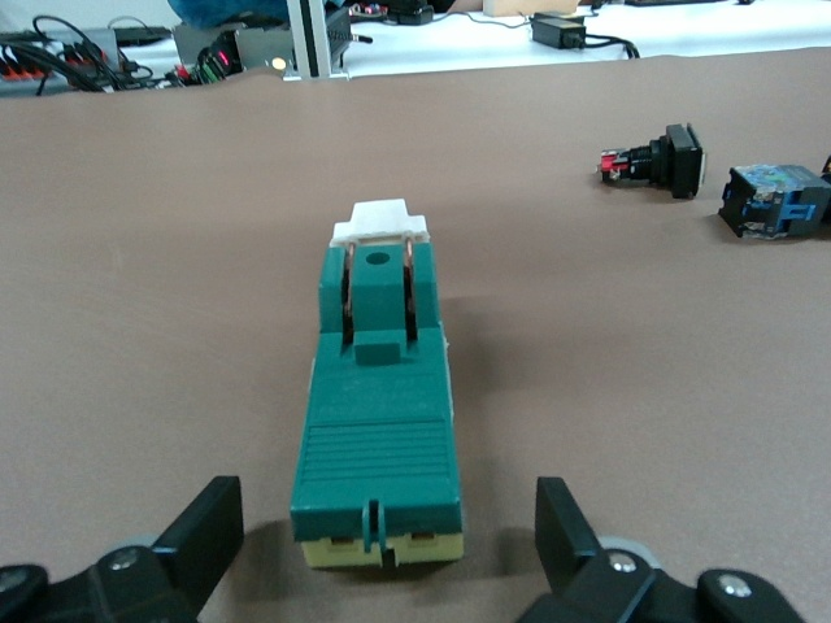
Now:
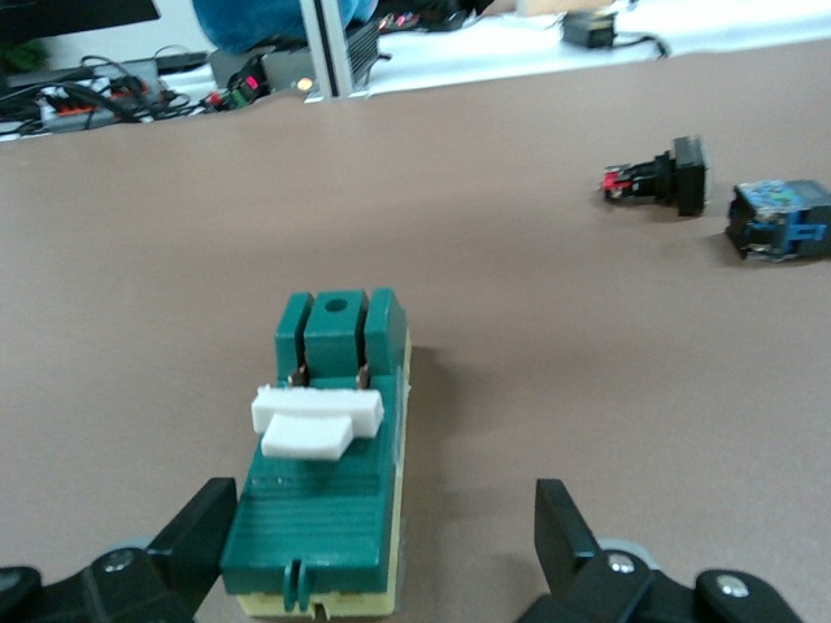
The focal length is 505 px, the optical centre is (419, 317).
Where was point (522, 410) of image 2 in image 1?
[555, 369]
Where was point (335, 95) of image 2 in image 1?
[314, 75]
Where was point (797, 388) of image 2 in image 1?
[807, 349]
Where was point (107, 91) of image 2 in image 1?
[61, 56]
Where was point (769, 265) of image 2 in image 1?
[763, 242]
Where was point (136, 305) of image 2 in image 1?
[128, 270]
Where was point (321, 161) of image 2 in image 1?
[308, 137]
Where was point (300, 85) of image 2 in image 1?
[274, 63]
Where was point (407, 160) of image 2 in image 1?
[398, 139]
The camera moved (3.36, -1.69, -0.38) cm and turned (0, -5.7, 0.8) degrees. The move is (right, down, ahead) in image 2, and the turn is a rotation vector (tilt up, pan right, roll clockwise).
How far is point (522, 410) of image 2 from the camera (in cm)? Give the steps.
Match in image 1: (555, 369)
Lens distortion: small
Without the rotation = (555, 369) rotated by (0, 5.7, -0.8) degrees = (611, 368)
Shift in x = 611 − 522 = 89 px
Pixels from centre = 611 − 419 = 192 px
Depth = (focal length × move right − pixels from centre × move ahead) ÷ shift = (505 × 3.36 − 192 × (-0.38)) ÷ 89 = (1696.8 − (-72.96)) ÷ 89 = 1769.76 ÷ 89 = 19.9 cm
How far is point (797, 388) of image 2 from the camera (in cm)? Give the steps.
Match in image 1: (807, 349)
Lens distortion: small
Without the rotation = (807, 349) rotated by (0, 5.7, -0.8) degrees = (894, 346)
Shift in x = 894 − 797 = 97 px
Pixels from centre = 894 − 419 = 475 px
Depth = (focal length × move right − pixels from centre × move ahead) ÷ shift = (505 × 3.36 − 475 × (-0.38)) ÷ 97 = (1696.8 − (-180.5)) ÷ 97 = 1877.3 ÷ 97 = 19.4 cm
